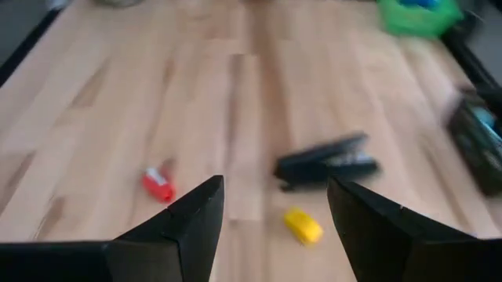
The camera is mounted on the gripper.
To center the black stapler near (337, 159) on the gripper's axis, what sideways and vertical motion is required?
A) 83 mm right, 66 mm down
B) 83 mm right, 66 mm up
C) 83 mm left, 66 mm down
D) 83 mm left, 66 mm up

A)

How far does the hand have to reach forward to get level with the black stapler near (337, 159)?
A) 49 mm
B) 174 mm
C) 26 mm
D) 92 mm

B)

